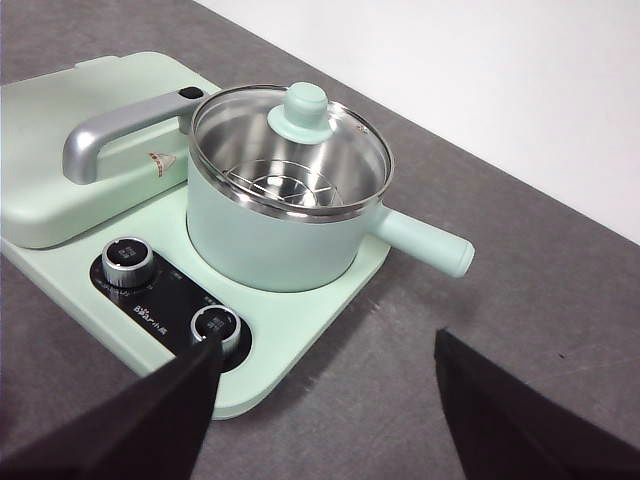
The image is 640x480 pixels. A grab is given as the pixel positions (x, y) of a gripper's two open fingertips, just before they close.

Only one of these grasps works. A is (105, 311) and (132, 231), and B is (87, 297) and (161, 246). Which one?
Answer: A

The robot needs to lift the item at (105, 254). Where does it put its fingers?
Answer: [[129, 230], [135, 312]]

